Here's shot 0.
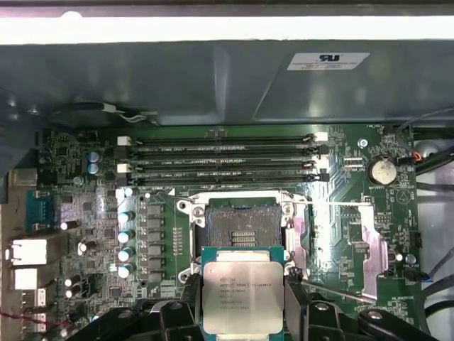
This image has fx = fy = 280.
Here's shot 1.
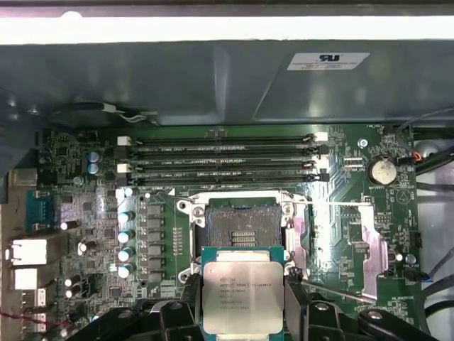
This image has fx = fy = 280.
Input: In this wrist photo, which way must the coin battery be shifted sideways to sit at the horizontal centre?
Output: left
